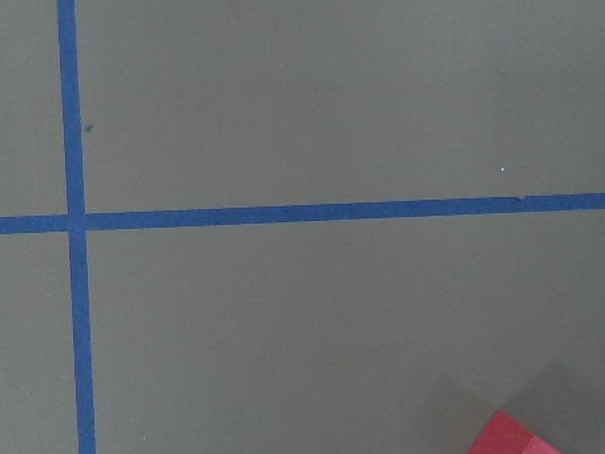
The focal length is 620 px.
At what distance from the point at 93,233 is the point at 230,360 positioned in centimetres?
11.4

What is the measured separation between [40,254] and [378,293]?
8.22 inches

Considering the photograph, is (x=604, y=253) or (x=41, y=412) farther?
(x=604, y=253)

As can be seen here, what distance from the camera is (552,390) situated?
0.393 m

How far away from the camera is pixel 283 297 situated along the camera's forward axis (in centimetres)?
38.2

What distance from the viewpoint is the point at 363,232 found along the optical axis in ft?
1.266

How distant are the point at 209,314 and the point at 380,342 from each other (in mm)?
108

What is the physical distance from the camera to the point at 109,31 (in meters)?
0.377

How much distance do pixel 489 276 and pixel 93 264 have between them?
0.809 ft

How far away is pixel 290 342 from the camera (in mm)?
382

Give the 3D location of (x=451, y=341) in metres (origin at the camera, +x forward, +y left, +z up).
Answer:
(0.389, -0.094, -0.072)

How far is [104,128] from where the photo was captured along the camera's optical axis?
0.376 meters

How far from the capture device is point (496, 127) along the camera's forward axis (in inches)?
15.47

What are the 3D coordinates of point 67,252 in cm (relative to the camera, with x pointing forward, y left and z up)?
(37.3, 14.4, -1.5)

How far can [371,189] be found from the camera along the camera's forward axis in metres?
0.387

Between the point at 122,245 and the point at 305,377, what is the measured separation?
139mm

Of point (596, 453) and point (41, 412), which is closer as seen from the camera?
point (41, 412)

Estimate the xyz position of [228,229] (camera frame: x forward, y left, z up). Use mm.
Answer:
(380, 46, -2)

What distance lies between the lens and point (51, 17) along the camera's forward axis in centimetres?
37.5

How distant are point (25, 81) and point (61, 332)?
15.4 cm
